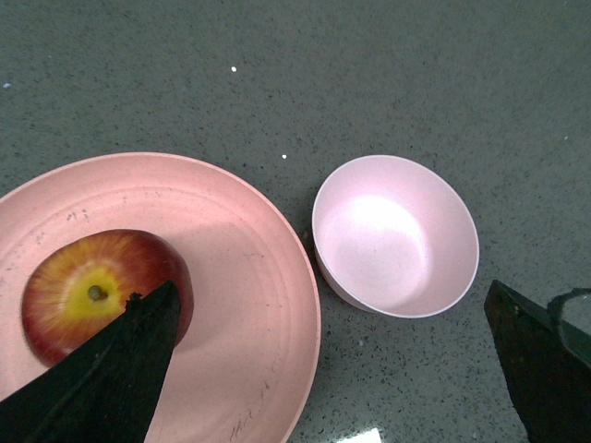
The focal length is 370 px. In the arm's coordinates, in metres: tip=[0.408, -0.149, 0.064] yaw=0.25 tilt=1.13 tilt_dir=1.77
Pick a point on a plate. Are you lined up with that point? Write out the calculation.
Plate: at (243, 366)
Where the gripper would land if lowered vertically: (275, 394)
Gap right in the picture ≈ -0.021 m
Gap up in the picture ≈ 0.016 m
Picture right, in the arm's axes = (cos(yaw), sin(yaw)) = (cos(0.25), sin(0.25)) = (0.969, 0.247)
Picture up, in the arm's axes = (-sin(yaw), cos(yaw)) = (-0.247, 0.969)
Move = gap right × picture right + gap up × picture up = -0.021 × (0.969, 0.247) + 0.016 × (-0.247, 0.969) = (-0.024, 0.010) m
Goal = tip + move = (0.408, -0.149) + (-0.024, 0.010) = (0.384, -0.139) m
Length of the move = √((-0.024)² + 0.010²) = 0.026 m
Lined up (within 0.02 m)? 0.026 ≥ 0.02, so no
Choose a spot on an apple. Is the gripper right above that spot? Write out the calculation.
Apple: at (78, 290)
Where the gripper would land if lowered vertically: (275, 394)
Gap right in the picture ≈ -0.099 m
Gap up in the picture ≈ 0.026 m
Picture right, in the arm's axes = (cos(yaw), sin(yaw)) = (cos(0.25), sin(0.25)) = (0.969, 0.247)
Picture up, in the arm's axes = (-sin(yaw), cos(yaw)) = (-0.247, 0.969)
Move = gap right × picture right + gap up × picture up = -0.099 × (0.969, 0.247) + 0.026 × (-0.247, 0.969) = (-0.102, 0.001) m
Goal = tip + move = (0.408, -0.149) + (-0.102, 0.001) = (0.306, -0.148) m
Length of the move = √((-0.102)² + 0.001²) = 0.102 m
Lined up (within 0.02 m)? 0.102 ≥ 0.02, so no
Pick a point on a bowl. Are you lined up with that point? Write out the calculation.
Bowl: at (394, 230)
Where the gripper would land if lowered vertically: (275, 394)
Gap right in the picture ≈ 0.091 m
Gap up in the picture ≈ 0.125 m
Picture right, in the arm's axes = (cos(yaw), sin(yaw)) = (cos(0.25), sin(0.25)) = (0.969, 0.247)
Picture up, in the arm's axes = (-sin(yaw), cos(yaw)) = (-0.247, 0.969)
Move = gap right × picture right + gap up × picture up = 0.091 × (0.969, 0.247) + 0.125 × (-0.247, 0.969) = (0.057, 0.144) m
Goal = tip + move = (0.408, -0.149) + (0.057, 0.144) = (0.465, -0.005) m
Length of the move = √(0.057² + 0.144²) = 0.155 m
Lined up (within 0.02 m)? 0.155 ≥ 0.02, so no
